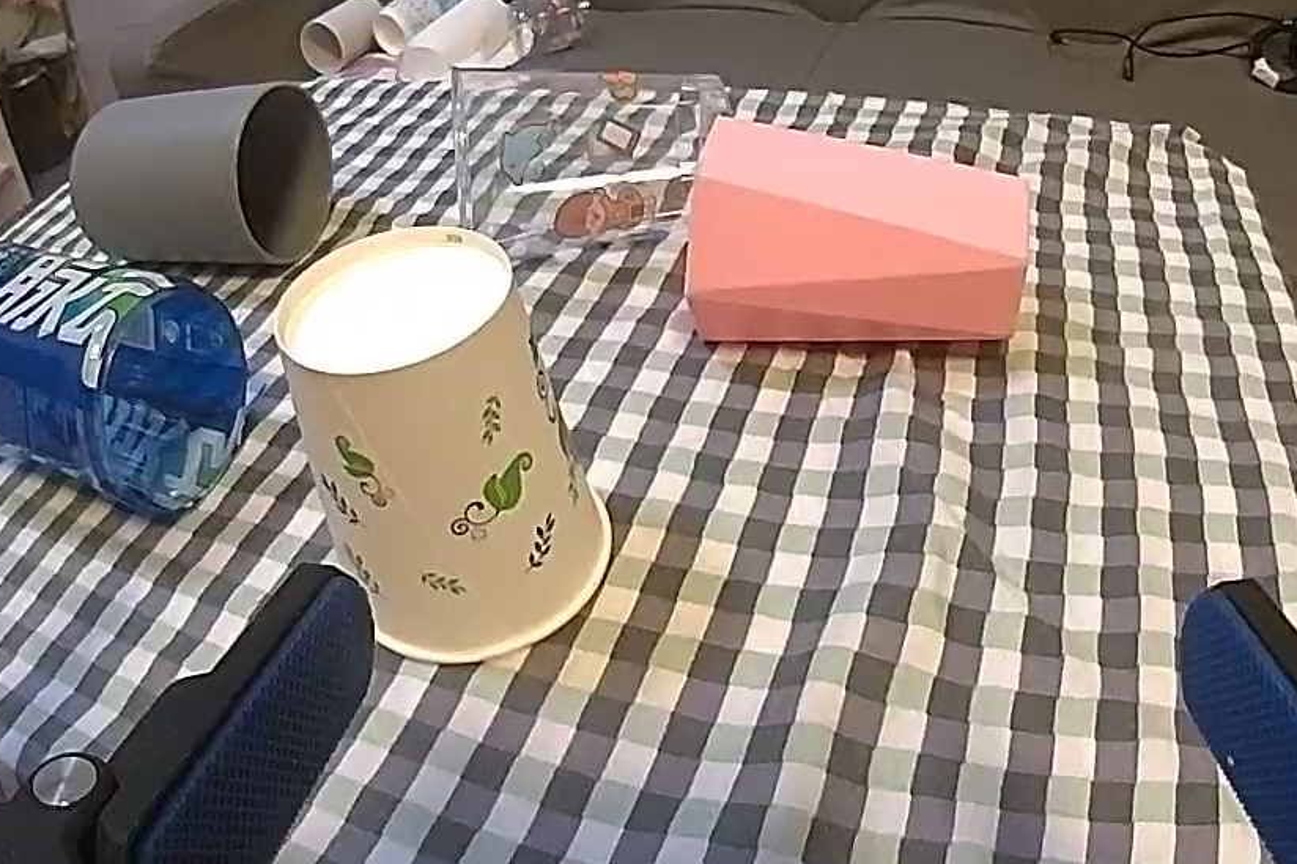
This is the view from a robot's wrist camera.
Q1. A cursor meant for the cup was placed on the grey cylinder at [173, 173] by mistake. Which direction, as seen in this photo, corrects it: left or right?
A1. Right

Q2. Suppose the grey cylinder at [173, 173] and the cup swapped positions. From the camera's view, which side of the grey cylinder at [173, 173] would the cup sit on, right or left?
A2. Left

